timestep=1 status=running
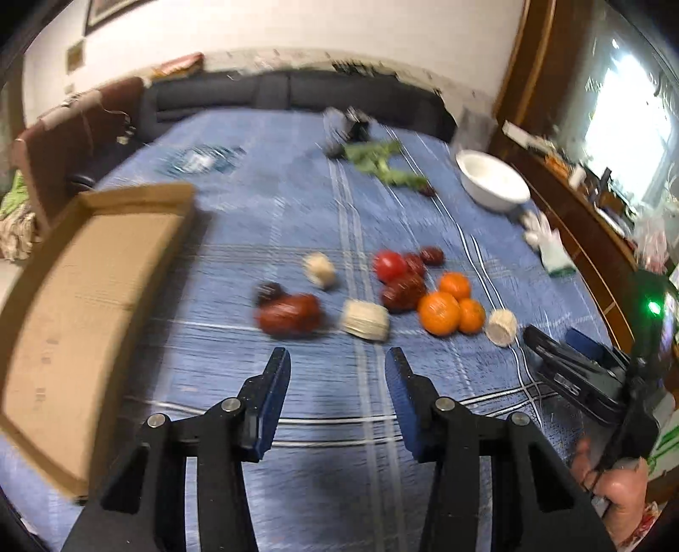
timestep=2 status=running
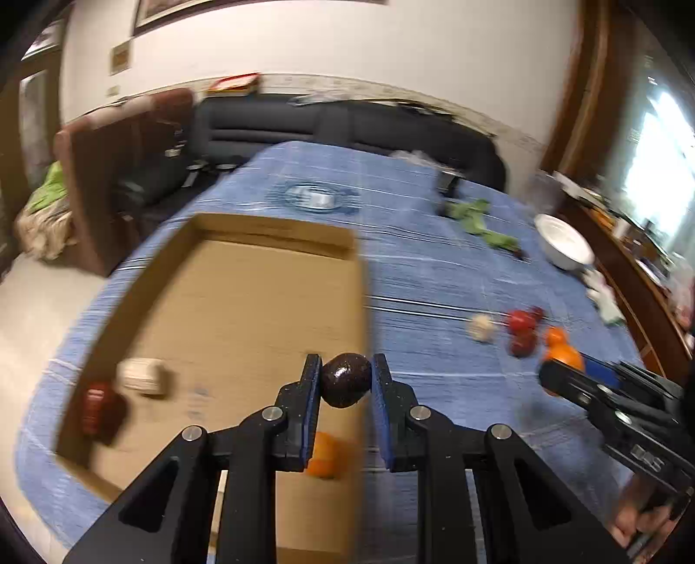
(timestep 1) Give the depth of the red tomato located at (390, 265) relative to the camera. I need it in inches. Approximately 9 inches.
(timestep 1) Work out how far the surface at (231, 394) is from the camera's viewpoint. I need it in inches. The surface at (231, 394) sits about 6 inches away.
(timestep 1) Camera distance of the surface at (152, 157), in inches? Estimated at 14 inches.
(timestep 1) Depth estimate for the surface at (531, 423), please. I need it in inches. The depth is 2 inches.
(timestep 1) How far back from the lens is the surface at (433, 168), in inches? 18 inches from the camera.
